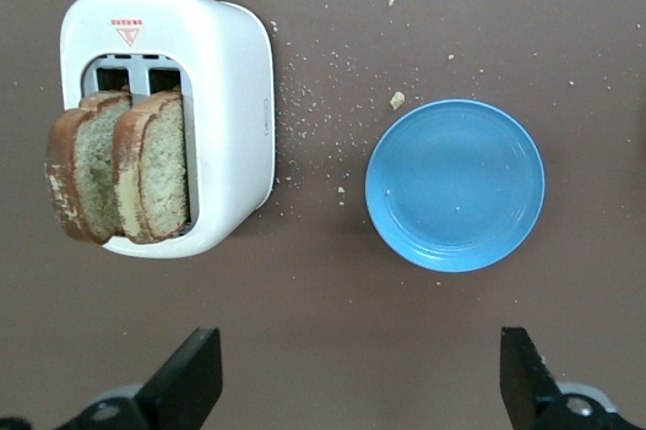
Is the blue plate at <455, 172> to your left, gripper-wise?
Nope
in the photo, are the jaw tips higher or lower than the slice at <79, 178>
Lower
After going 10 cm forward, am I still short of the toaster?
Yep
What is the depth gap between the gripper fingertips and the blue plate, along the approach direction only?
Roughly 38.0 cm
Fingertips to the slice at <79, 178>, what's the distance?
Roughly 26.1 cm
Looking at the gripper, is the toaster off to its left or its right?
Left
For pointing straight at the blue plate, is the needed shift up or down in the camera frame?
Up
